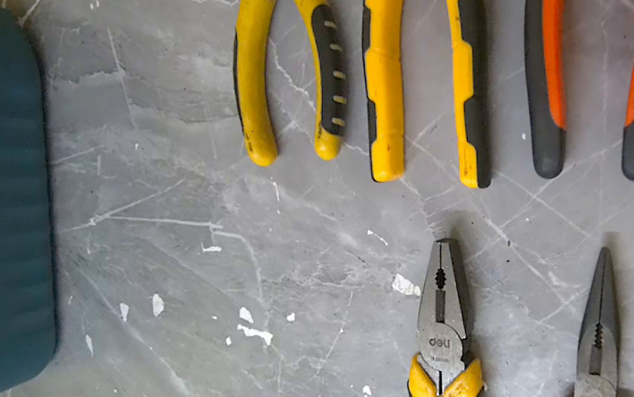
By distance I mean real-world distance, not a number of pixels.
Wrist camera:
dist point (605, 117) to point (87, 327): 0.340 metres
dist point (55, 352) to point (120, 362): 0.062 metres
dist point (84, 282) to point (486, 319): 0.268 metres
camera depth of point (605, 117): 0.188 metres
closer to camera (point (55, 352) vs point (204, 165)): Point (204, 165)
